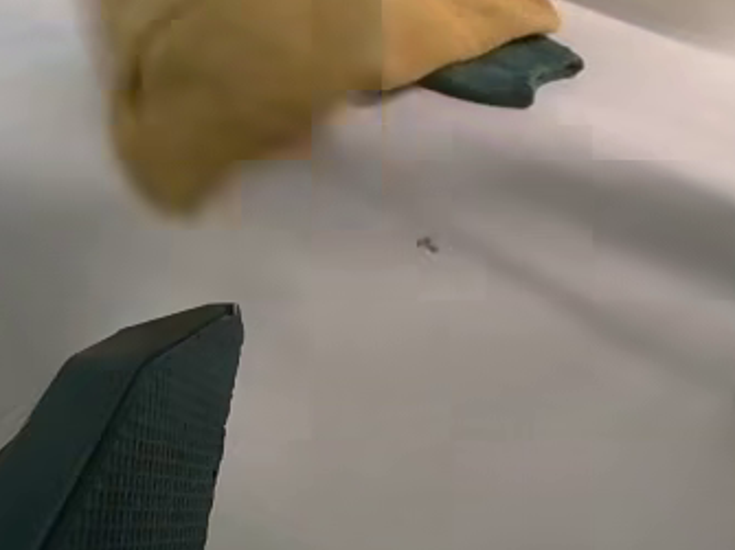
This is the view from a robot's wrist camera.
In camera coordinates, the spot at pixel (378, 413) has a depth of 21.2 centimetres.
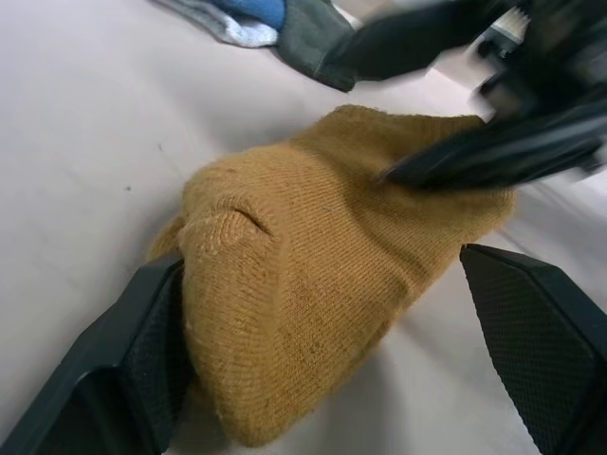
In camera coordinates, the spot at pixel (142, 236) has a depth of 11.1 centimetres.
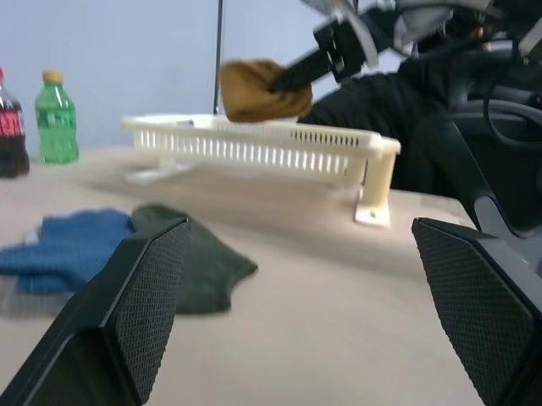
In camera coordinates, the spot at pixel (278, 271) has a depth of 28.7 centimetres.
